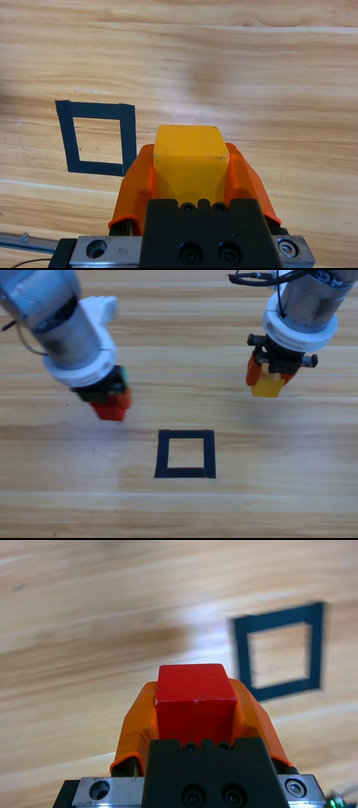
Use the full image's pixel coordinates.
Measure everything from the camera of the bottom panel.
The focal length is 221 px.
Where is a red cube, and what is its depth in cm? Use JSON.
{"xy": [193, 702], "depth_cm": 10.7}
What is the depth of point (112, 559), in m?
0.195
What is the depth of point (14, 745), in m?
0.250
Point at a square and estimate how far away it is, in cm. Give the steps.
Location: (280, 651)
Edge pixels: (238, 661), (321, 645)
Span in pixels = √((321 − 238)² + (661 − 645)²) = 85 px
True span ≈ 9.4 cm
Depth = focal length × true span ÷ span in pixels = 221 × 9.4 ÷ 85 = 24.4 cm
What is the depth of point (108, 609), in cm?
20.9
